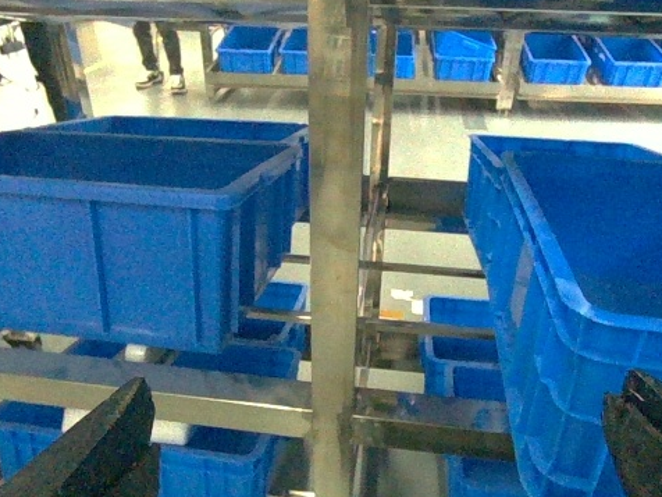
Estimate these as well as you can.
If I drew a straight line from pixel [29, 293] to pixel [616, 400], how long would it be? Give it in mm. roughly 604 mm
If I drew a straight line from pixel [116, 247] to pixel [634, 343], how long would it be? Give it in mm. roughly 454 mm
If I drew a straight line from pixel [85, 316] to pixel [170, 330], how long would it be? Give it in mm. roughly 93 mm
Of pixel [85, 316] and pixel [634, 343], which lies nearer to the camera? Pixel [634, 343] is in front.
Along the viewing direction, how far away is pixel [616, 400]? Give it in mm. The depth is 113 mm.
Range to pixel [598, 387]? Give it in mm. Around 353 mm.
